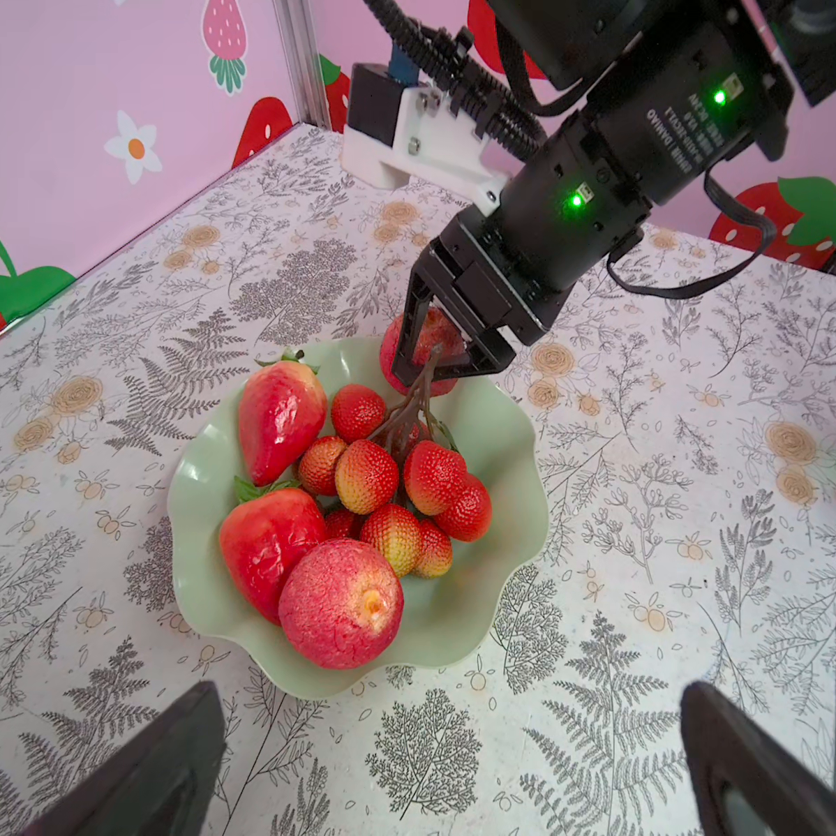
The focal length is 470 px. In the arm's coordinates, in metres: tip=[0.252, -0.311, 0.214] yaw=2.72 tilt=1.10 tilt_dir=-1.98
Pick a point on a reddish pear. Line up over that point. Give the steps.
Reddish pear: at (264, 541)
Spot straight below the gripper: (465, 767)
Gap right in the image: about -0.104 m
Gap up in the image: about 0.091 m
Image right, in the arm's axes = (cos(yaw), sin(yaw)) = (cos(2.72), sin(2.72)) = (-0.912, 0.409)
Image up, in the arm's axes = (-sin(yaw), cos(yaw)) = (-0.409, -0.912)
Move = gap right * image right + gap up * image up = -0.104 * (-0.912, 0.409) + 0.091 * (-0.409, -0.912) = (0.058, -0.126) m
Goal = tip + move = (0.252, -0.311) + (0.058, -0.126) = (0.310, -0.437) m
Distance to move = sqrt(0.058^2 + (-0.126)^2) = 0.139 m
Lined up to begin with (within 0.02 m)? 0.139 >= 0.02, so no
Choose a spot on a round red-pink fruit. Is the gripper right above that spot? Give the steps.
Round red-pink fruit: at (342, 604)
Spot straight below the gripper: (465, 767)
Gap right in the image: about -0.052 m
Gap up in the image: about 0.052 m
Image right, in the arm's axes = (cos(yaw), sin(yaw)) = (cos(2.72), sin(2.72)) = (-0.912, 0.409)
Image up, in the arm's axes = (-sin(yaw), cos(yaw)) = (-0.409, -0.912)
Move = gap right * image right + gap up * image up = -0.052 * (-0.912, 0.409) + 0.052 * (-0.409, -0.912) = (0.026, -0.069) m
Goal = tip + move = (0.252, -0.311) + (0.026, -0.069) = (0.278, -0.380) m
Distance to move = sqrt(0.026^2 + (-0.069)^2) = 0.074 m
Lined up (within 0.02 m)? 0.074 >= 0.02, so no
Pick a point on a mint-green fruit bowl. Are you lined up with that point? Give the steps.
Mint-green fruit bowl: at (502, 447)
Spot straight below the gripper: (465, 767)
Gap right in the image: about 0.027 m
Gap up in the image: about 0.164 m
Image right, in the arm's axes = (cos(yaw), sin(yaw)) = (cos(2.72), sin(2.72)) = (-0.912, 0.409)
Image up, in the arm's axes = (-sin(yaw), cos(yaw)) = (-0.409, -0.912)
Move = gap right * image right + gap up * image up = 0.027 * (-0.912, 0.409) + 0.164 * (-0.409, -0.912) = (-0.092, -0.139) m
Goal = tip + move = (0.252, -0.311) + (-0.092, -0.139) = (0.160, -0.450) m
Distance to move = sqrt((-0.092)^2 + (-0.139)^2) = 0.167 m
Lined up (within 0.02 m)? 0.167 >= 0.02, so no
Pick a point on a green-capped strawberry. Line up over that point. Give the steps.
Green-capped strawberry: at (281, 419)
Spot straight below the gripper: (465, 767)
Gap right in the image: about -0.107 m
Gap up in the image: about 0.161 m
Image right, in the arm's axes = (cos(yaw), sin(yaw)) = (cos(2.72), sin(2.72)) = (-0.912, 0.409)
Image up, in the arm's axes = (-sin(yaw), cos(yaw)) = (-0.409, -0.912)
Move = gap right * image right + gap up * image up = -0.107 * (-0.912, 0.409) + 0.161 * (-0.409, -0.912) = (0.032, -0.191) m
Goal = tip + move = (0.252, -0.311) + (0.032, -0.191) = (0.284, -0.502) m
Distance to move = sqrt(0.032^2 + (-0.191)^2) = 0.194 m
Lined up to begin with (within 0.02 m)? 0.194 >= 0.02, so no
